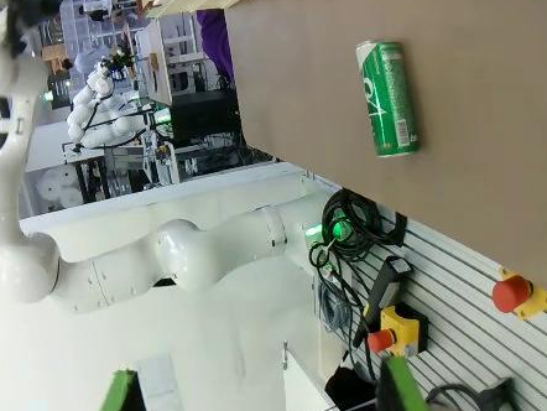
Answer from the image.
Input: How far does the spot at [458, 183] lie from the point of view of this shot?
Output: 47.2cm.
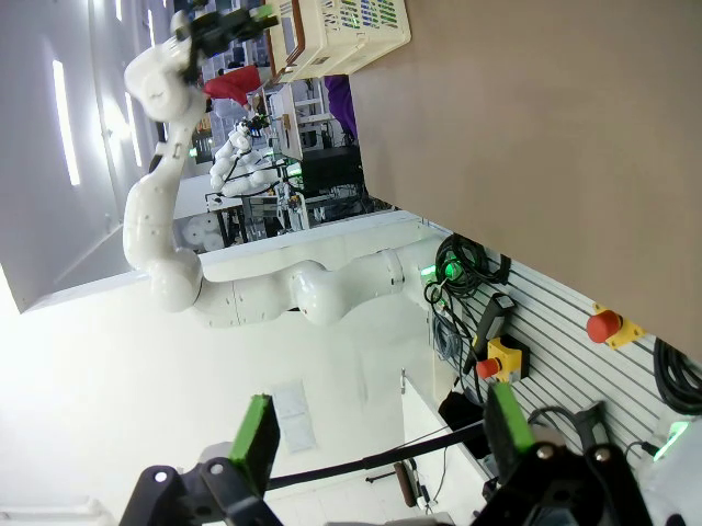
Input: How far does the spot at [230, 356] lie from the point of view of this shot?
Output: 123.6cm.
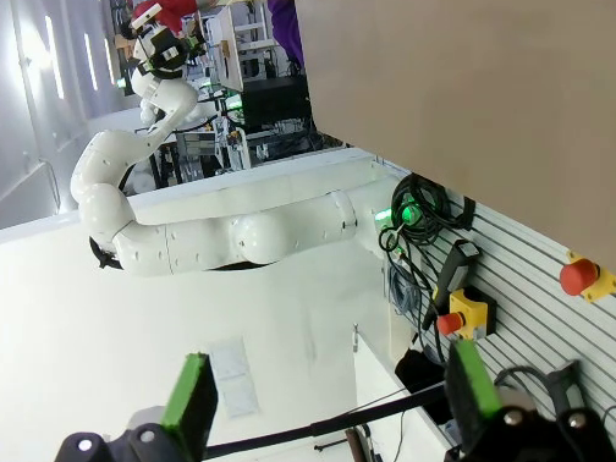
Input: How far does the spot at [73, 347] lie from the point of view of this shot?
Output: 121.3cm.
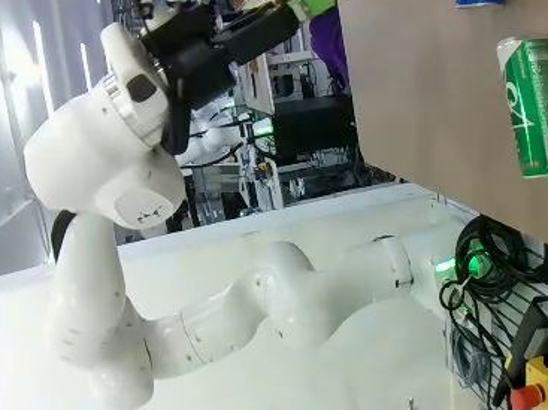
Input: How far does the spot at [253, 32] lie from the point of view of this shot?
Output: 47.2cm.
